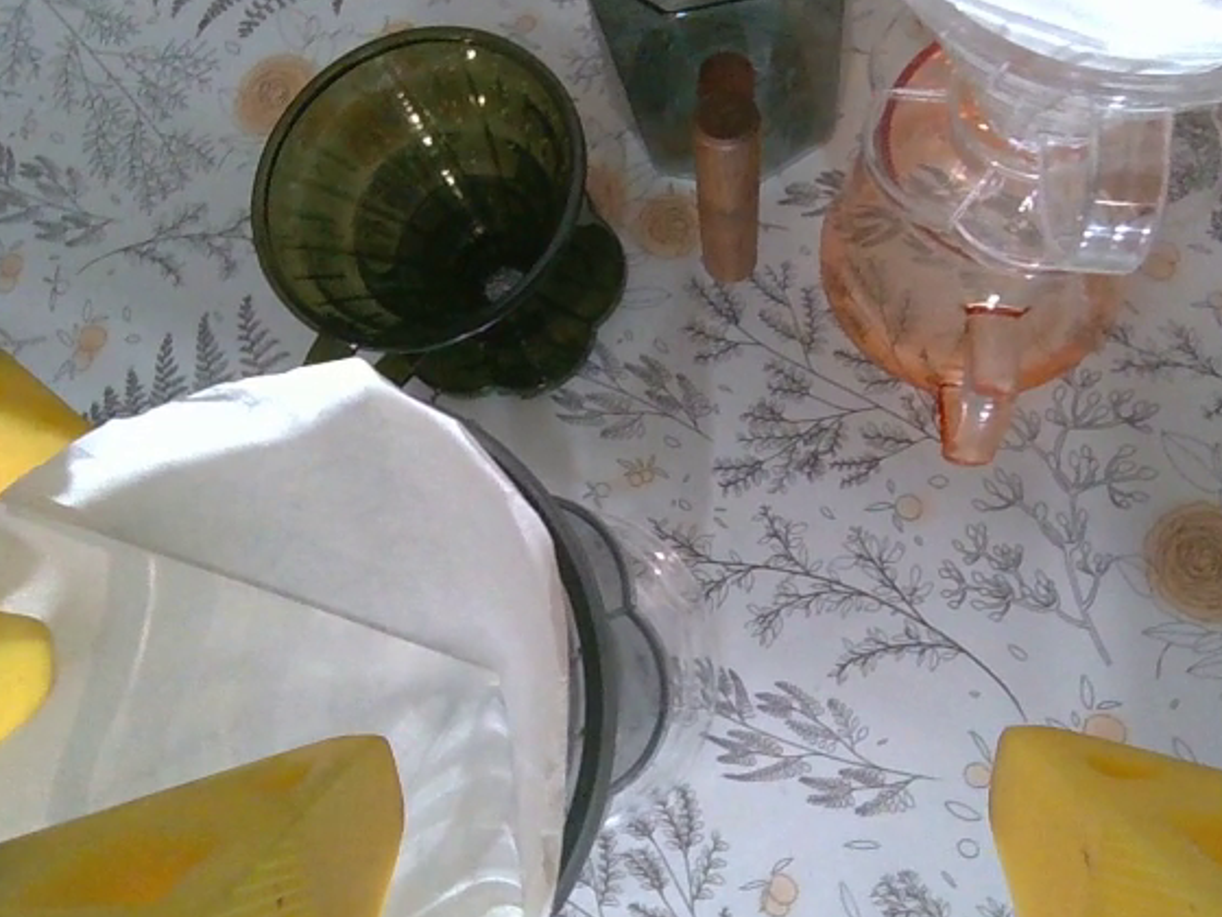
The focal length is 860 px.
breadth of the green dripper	0.100 m
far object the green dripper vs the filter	the green dripper
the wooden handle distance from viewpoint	0.238 m
